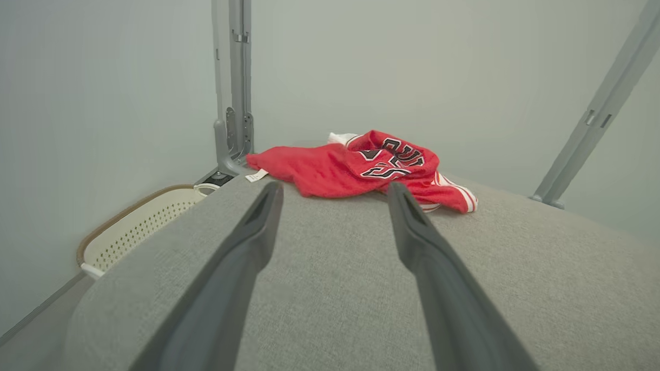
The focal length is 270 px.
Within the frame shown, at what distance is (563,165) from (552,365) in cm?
64.1

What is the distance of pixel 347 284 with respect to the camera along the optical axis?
253 mm

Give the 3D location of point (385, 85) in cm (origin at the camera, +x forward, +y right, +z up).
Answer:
(69.6, 14.9, 26.9)

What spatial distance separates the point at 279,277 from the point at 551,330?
0.848 feet

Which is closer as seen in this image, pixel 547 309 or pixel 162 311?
pixel 162 311

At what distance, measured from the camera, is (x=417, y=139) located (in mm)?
739

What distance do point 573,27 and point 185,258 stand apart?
831 millimetres

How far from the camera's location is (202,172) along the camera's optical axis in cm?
76.0

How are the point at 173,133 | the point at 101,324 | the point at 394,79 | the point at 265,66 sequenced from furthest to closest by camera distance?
the point at 265,66
the point at 394,79
the point at 173,133
the point at 101,324

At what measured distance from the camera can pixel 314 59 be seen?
2.348ft

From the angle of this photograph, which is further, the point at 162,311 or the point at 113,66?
the point at 113,66

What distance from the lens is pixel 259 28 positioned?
717 mm

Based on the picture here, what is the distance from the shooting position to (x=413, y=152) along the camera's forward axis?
1.257 ft

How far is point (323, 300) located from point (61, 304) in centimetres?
52.2

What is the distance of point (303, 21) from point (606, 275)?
2.544 ft

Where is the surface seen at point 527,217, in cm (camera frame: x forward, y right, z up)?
(39.2, 29.6, -4.8)

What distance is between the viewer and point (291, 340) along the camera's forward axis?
20.8cm

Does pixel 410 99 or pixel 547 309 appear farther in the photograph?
pixel 410 99

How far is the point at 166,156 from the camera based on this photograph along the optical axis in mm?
608

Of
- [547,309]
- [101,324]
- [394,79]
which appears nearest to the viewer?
[101,324]

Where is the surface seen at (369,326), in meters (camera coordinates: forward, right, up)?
(0.224, 0.033, -0.119)

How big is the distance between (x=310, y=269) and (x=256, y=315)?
0.209ft

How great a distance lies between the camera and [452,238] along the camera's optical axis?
0.317m
